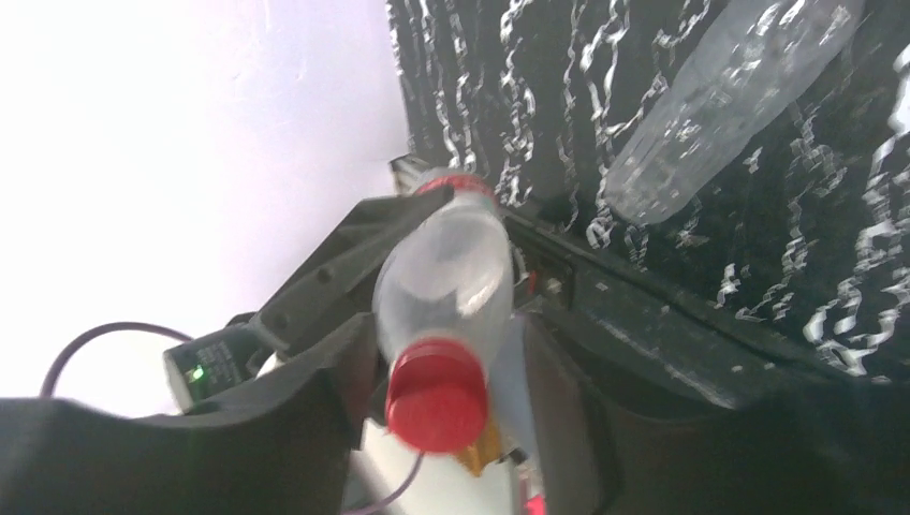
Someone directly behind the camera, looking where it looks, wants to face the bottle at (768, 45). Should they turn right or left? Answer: Right
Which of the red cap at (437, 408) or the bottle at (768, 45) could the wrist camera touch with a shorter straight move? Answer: The red cap
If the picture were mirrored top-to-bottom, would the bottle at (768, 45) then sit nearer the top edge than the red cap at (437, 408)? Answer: No
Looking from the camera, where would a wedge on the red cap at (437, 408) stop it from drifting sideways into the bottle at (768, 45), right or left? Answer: Right
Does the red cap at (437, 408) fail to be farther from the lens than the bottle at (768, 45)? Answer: Yes
